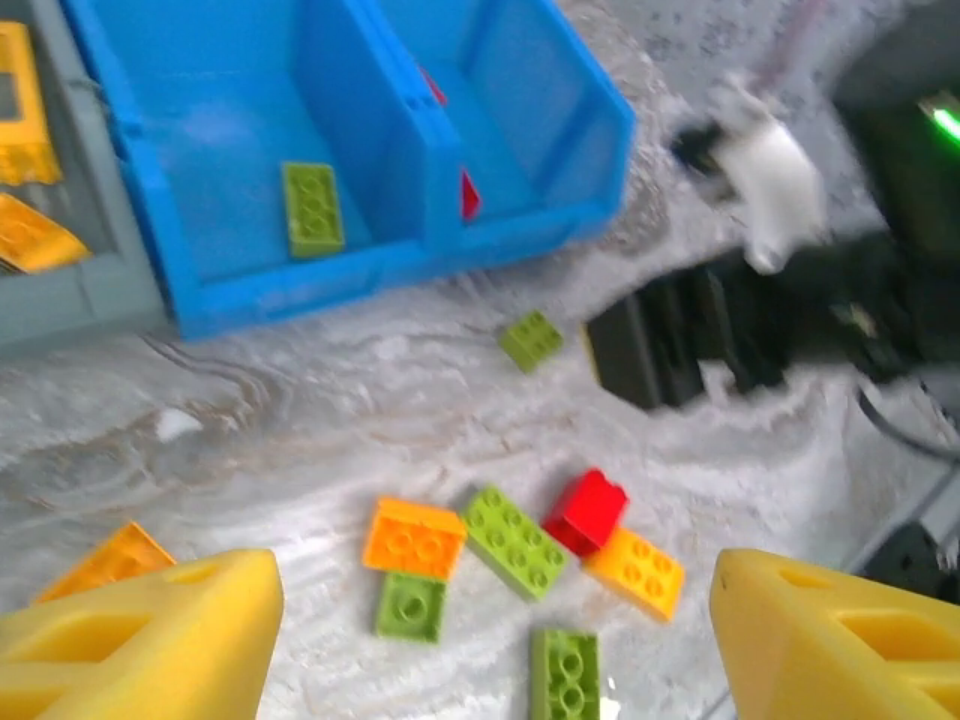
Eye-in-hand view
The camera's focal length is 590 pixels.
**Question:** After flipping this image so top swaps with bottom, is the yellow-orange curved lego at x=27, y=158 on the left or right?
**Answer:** left

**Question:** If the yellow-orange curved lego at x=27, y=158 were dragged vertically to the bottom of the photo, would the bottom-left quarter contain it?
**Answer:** yes

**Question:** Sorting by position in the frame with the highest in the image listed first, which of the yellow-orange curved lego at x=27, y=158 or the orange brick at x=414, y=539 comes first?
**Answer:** the yellow-orange curved lego

